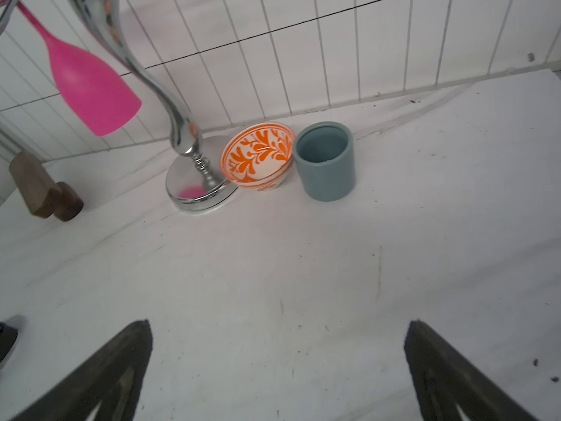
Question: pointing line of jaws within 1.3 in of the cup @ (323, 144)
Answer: no

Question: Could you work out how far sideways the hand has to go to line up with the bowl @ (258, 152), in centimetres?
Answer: left 3.4

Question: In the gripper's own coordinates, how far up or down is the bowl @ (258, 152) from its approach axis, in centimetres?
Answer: down 5.4

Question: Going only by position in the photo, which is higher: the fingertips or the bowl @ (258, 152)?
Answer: the bowl @ (258, 152)

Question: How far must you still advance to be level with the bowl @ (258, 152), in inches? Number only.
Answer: 13.3

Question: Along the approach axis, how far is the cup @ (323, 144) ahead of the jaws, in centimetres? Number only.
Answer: 27.8

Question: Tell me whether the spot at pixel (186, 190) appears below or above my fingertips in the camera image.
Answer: above

